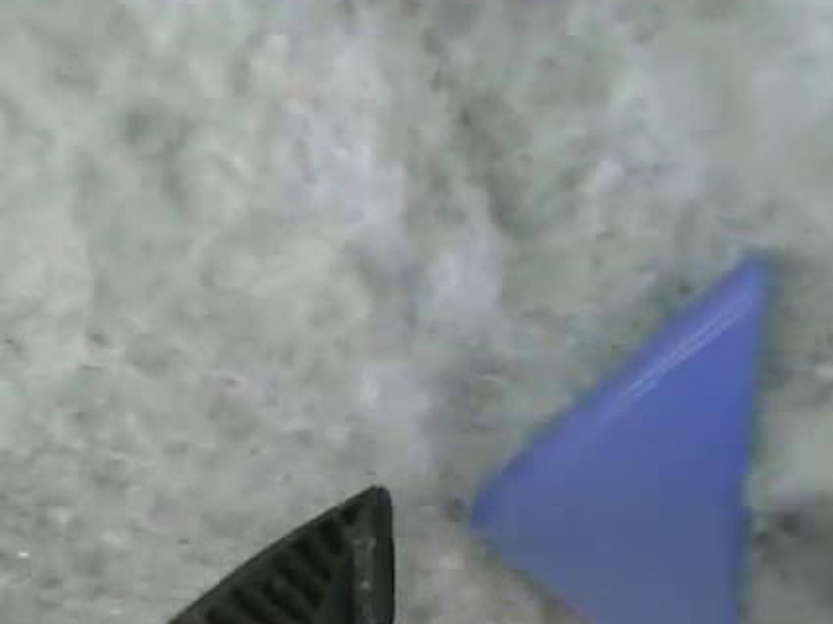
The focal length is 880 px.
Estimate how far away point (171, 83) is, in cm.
11.1
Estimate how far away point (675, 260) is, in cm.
11.2
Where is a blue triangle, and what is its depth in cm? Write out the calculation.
Location: (620, 509)
Opposite edges: (504, 470), (742, 493)
Size in pixels = sqrt((742 - 504)**2 + (493 - 470)**2) = 239 px
Real size ~ 3.2 cm
Depth = focal length * real size / size in pixels = 880 * 3.2 / 239 = 11.8 cm
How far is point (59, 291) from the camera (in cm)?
12.6
